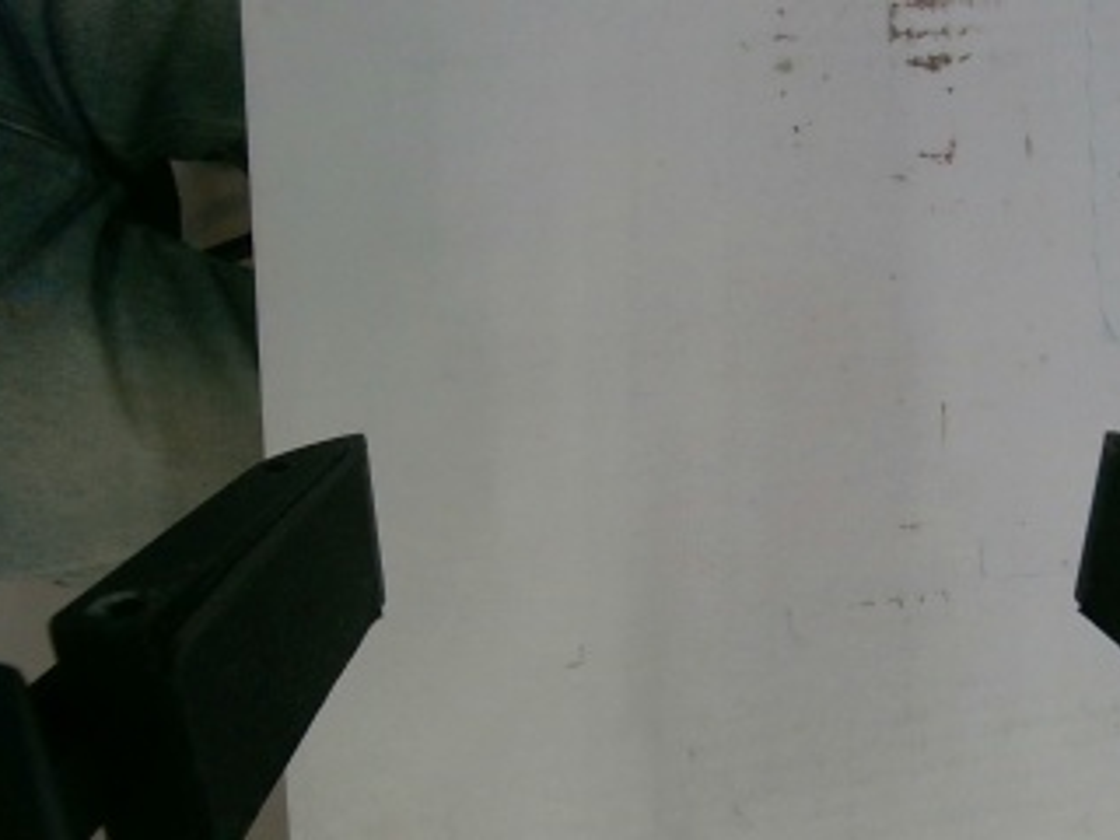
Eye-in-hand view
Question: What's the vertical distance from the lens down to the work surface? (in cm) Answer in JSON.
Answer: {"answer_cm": 26.6}

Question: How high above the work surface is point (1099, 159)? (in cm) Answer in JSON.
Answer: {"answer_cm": 0.0}

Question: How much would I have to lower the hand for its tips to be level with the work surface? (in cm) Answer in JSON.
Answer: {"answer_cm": 15.6}

